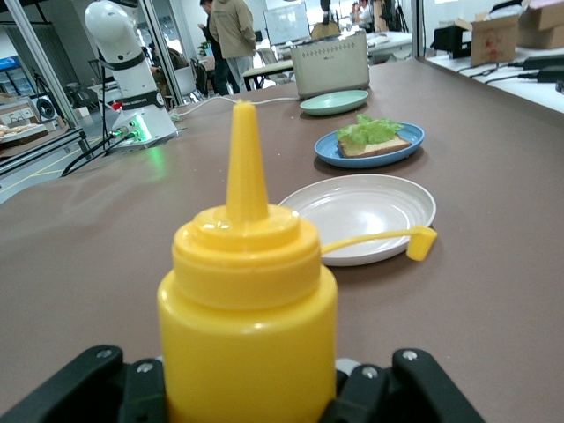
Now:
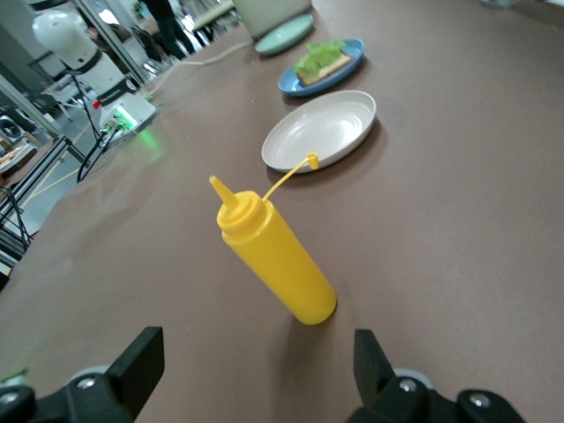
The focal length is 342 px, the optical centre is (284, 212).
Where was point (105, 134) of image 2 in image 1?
[113, 137]
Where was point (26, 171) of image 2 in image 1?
[25, 149]
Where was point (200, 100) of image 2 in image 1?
[224, 136]
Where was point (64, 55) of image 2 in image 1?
[105, 47]
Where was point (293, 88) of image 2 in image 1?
[330, 155]
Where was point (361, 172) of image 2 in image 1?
[401, 291]
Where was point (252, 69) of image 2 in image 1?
[290, 123]
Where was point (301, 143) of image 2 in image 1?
[325, 221]
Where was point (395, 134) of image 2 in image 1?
[455, 253]
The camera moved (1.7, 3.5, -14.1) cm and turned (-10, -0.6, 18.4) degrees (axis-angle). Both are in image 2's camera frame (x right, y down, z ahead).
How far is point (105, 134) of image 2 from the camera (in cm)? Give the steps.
Same point in image 1: (113, 137)
Lens distortion: small
Corrected for the turn = (113, 137) rotated by (10, 0.6, -18.4) degrees = (86, 134)
Disparity in x = 86 - 105 = -19 px
Pixels from centre = 86 - 284 = -198 px
Depth = (focal length · move right - pixels from centre · move ahead) / disparity = (342 · 1.7 - (-198) · (-14.1)) / (-19) = (581.4 - 2791.8) / (-19) = -2210.4 / (-19) = 116.3 cm
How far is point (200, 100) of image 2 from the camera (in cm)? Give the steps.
Same point in image 1: (224, 136)
Lens distortion: small
Corrected for the turn = (224, 136) rotated by (10, 0.6, -18.4) degrees = (193, 96)
Disparity in x = 193 - 200 = -7 px, too small to triangulate
Depth ≈ 106.5 cm
